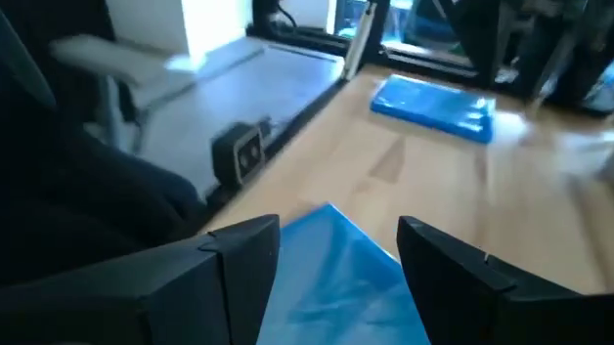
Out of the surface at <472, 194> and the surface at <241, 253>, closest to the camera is the surface at <241, 253>.
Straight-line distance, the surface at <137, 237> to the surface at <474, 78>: 0.577 m.
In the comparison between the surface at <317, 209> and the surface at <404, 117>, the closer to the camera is the surface at <317, 209>.
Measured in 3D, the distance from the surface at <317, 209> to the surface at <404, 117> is 0.238 m.
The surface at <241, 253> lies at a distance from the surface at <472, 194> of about 0.325 m.
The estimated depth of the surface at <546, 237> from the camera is 0.291 m.
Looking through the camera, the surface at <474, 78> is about 0.561 m away.
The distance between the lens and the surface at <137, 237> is 0.261 m.
